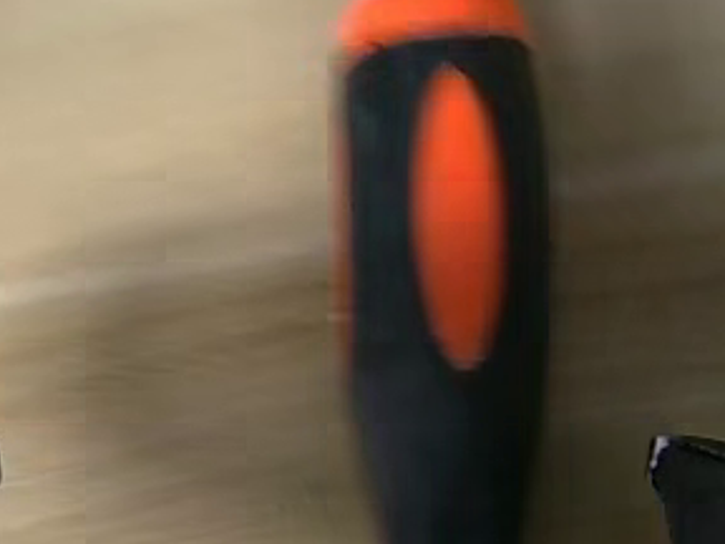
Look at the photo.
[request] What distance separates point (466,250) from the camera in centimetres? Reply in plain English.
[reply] It's roughly 11.7 centimetres from the lens.
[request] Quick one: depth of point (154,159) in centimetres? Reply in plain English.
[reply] Approximately 14.2 centimetres.
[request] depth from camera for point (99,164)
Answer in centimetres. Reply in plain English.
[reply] It's roughly 14.2 centimetres from the lens.
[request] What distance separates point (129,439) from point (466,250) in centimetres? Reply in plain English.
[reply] Straight line: 5.2 centimetres.
